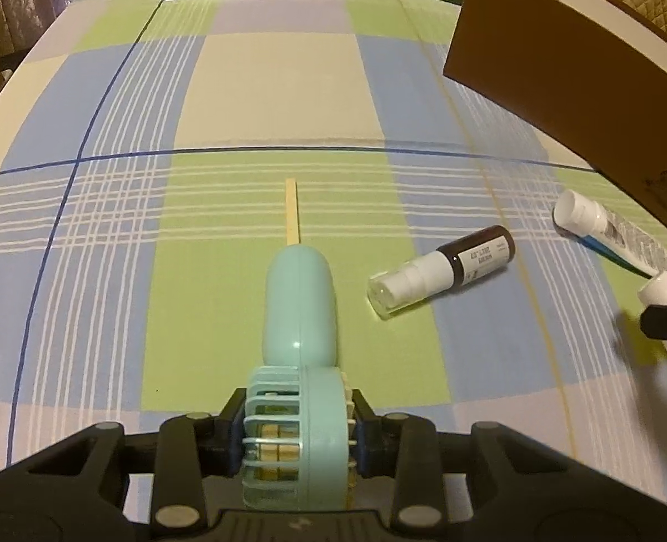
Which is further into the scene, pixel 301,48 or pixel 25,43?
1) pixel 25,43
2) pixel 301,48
1
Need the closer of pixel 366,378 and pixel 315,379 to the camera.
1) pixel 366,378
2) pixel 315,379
2
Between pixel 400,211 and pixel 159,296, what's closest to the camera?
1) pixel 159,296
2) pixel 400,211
1
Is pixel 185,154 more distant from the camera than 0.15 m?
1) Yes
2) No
1
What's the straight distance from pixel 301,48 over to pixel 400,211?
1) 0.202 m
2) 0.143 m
1
